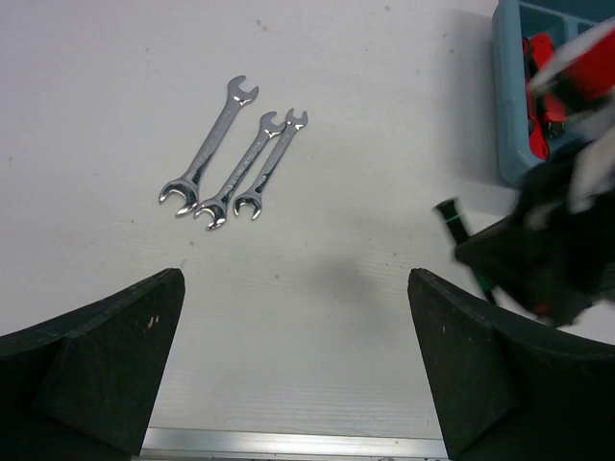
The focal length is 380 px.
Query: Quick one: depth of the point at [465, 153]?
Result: It's about 469mm away.
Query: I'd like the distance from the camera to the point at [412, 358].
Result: The depth is 391mm.
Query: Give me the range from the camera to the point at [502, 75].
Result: The camera is 412mm from the point at [502, 75].
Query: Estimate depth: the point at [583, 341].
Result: 76mm or so.
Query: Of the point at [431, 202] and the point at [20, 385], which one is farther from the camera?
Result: The point at [431, 202], by depth.
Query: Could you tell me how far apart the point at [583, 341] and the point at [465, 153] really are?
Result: roughly 435mm
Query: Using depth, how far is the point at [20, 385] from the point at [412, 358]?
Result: I get 375mm.
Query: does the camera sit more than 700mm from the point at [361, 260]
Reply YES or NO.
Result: NO
